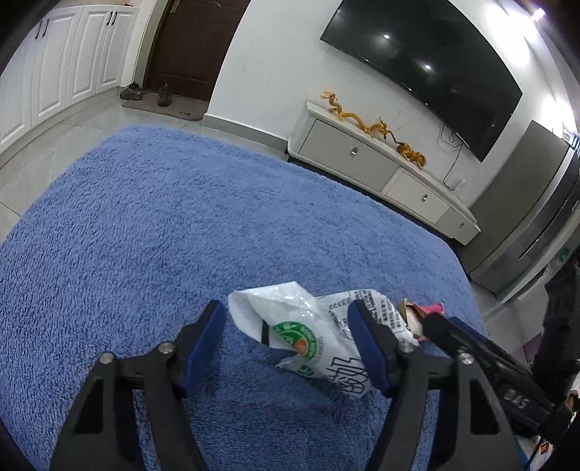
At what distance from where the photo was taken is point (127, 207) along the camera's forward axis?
0.14 m

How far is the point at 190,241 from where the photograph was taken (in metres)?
0.14

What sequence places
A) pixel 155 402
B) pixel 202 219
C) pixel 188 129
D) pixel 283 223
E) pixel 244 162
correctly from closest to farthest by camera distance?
pixel 155 402 → pixel 202 219 → pixel 283 223 → pixel 244 162 → pixel 188 129

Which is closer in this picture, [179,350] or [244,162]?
[179,350]

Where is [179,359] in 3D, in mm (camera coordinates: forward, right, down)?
(67, -39, 42)

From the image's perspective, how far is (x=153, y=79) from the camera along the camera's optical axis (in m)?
1.43

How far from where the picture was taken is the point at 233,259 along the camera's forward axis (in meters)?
0.15

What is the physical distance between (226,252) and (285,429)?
0.393 feet

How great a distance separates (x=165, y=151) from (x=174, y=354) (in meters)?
0.21

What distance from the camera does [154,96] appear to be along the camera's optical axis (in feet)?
4.77

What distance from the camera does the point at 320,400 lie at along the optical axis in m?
0.11

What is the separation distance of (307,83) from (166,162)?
132.4cm

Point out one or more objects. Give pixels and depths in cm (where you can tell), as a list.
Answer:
- blue rug (144, 234): 13.2 cm
- steel fridge (525, 217)
- crumpled white plastic bag (308, 326): 9.4 cm

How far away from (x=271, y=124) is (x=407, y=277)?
4.618 feet

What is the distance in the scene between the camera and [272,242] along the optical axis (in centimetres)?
17.5

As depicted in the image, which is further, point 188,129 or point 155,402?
point 188,129

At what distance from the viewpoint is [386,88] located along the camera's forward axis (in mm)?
1067

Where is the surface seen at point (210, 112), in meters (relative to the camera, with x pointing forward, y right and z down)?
(1.270, -0.527, -0.907)
